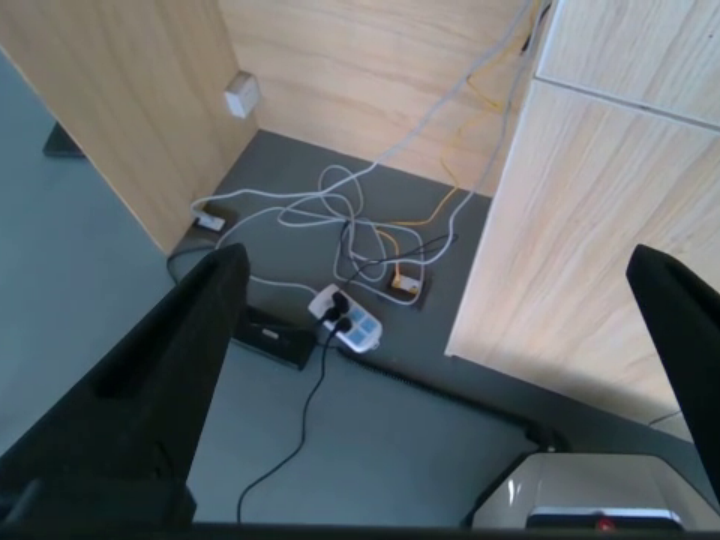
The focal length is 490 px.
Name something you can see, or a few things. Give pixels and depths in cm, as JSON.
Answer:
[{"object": "power strip", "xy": [342, 318], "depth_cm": 107.2}]

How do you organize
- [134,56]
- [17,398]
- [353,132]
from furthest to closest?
[353,132] > [17,398] > [134,56]

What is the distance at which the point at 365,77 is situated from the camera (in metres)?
1.069

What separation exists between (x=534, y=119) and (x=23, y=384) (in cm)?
108.4

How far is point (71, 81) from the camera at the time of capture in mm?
846

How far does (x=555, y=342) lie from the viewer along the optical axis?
80.5cm

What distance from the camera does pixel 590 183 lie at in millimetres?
499

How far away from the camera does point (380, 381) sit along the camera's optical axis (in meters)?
1.038

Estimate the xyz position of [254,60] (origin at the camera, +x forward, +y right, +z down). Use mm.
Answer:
(1157, -235, -472)

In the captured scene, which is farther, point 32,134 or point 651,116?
point 32,134

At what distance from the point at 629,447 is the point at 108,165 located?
1139 millimetres

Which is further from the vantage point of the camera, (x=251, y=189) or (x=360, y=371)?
(x=251, y=189)

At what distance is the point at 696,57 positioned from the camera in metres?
0.357

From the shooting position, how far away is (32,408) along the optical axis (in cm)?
103.2

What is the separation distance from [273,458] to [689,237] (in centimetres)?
80.9

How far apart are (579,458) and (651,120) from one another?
1.932 feet

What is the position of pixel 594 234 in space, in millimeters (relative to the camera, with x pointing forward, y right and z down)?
(558, 273, -41)

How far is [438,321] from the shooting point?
108.7cm
